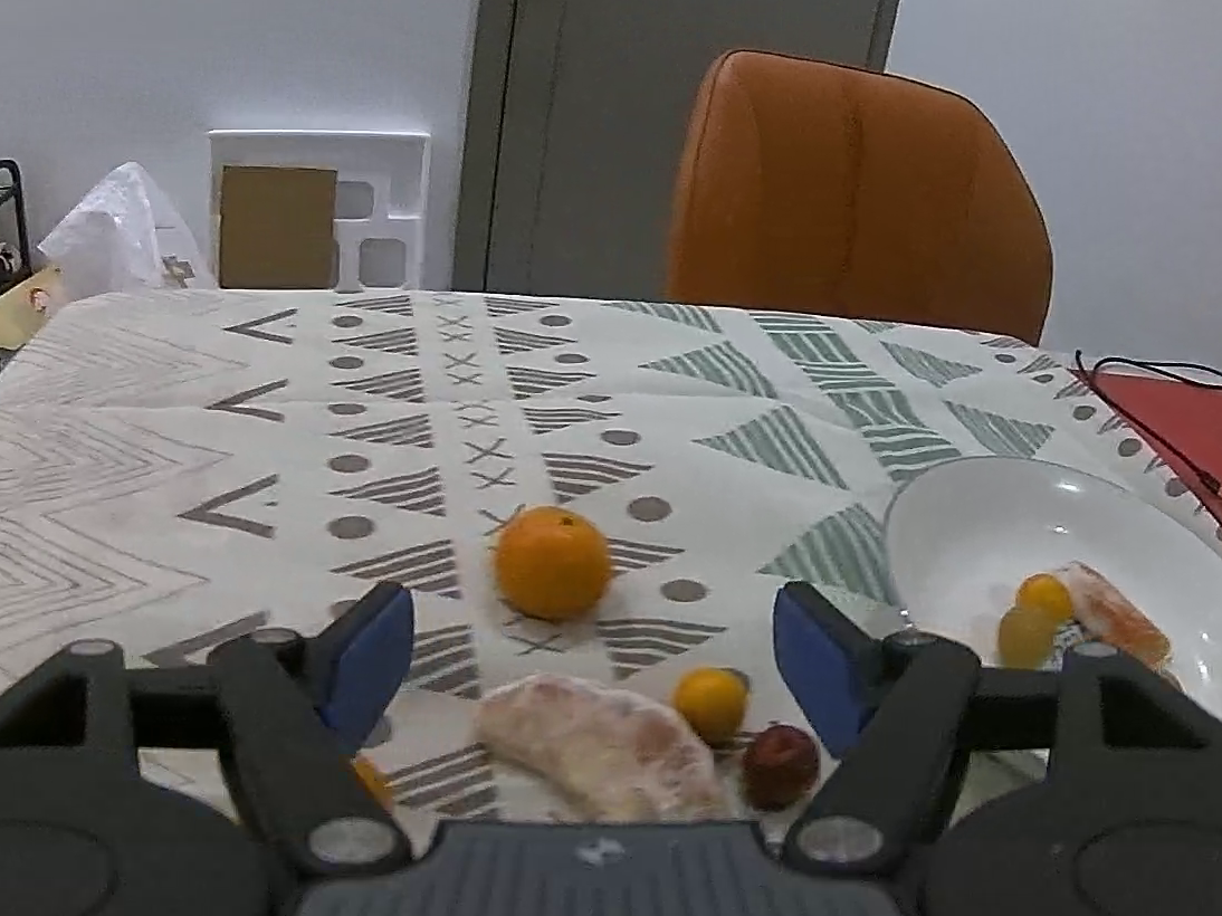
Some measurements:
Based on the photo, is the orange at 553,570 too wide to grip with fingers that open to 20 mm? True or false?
true
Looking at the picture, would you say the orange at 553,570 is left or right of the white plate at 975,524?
left
